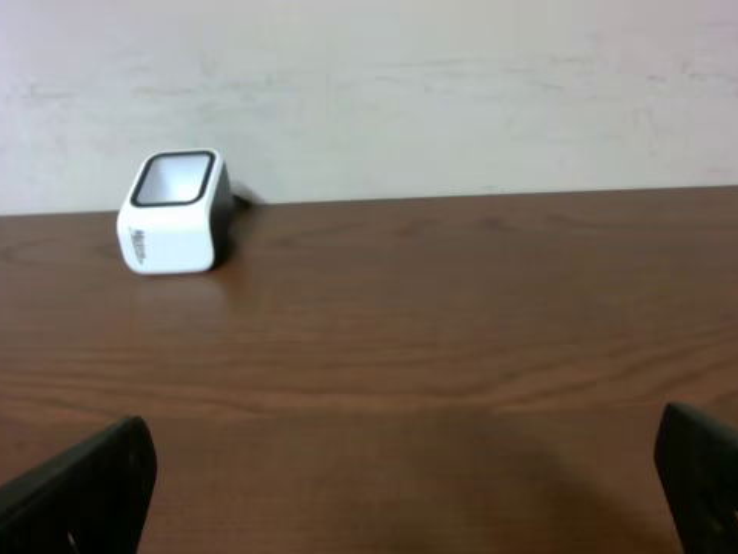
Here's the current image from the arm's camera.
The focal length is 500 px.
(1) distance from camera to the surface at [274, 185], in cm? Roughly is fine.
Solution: around 61 centimeters
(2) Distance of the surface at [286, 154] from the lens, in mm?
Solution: around 590 millimeters
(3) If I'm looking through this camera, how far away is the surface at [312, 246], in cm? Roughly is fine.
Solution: around 52 centimeters
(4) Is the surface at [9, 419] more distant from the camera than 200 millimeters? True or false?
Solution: true
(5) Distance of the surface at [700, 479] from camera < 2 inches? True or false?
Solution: false
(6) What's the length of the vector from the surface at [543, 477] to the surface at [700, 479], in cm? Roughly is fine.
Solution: around 20 centimeters
